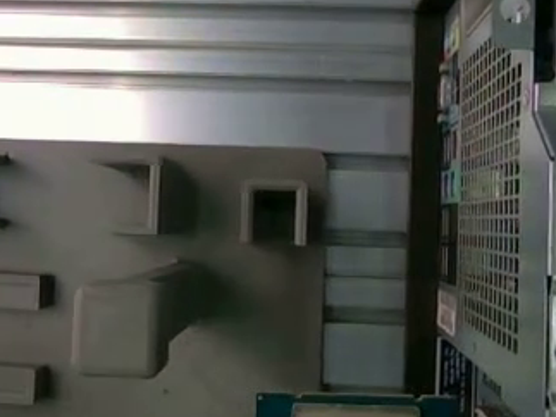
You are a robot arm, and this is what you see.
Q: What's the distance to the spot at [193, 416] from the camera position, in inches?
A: Estimated at 13.8 in.
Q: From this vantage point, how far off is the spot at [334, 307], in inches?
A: The depth is 14.0 in.
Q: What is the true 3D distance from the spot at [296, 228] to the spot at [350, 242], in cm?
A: The distance is about 5.3 cm.
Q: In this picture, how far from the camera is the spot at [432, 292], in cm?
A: Looks like 33.5 cm.
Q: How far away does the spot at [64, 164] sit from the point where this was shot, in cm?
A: It's 35.7 cm away.
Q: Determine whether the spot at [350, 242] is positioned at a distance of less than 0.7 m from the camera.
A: yes
